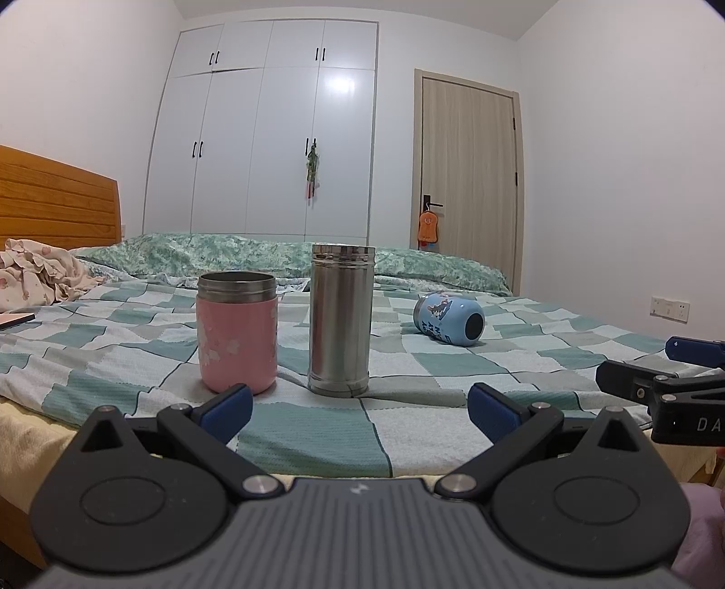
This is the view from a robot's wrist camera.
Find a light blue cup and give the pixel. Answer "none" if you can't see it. (449, 319)
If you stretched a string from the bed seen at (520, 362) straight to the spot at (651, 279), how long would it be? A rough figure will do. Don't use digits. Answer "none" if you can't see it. One hundred forty-six centimetres.
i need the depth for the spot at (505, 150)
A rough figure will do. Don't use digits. Two hundred thirty-two centimetres.
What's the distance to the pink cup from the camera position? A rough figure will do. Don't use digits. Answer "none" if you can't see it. Twenty-eight centimetres.
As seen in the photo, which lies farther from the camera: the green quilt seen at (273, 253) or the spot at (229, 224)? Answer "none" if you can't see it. The spot at (229, 224).
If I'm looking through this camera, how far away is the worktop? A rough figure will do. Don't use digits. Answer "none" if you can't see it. none
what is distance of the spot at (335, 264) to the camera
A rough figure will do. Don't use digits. Thirty-one centimetres.
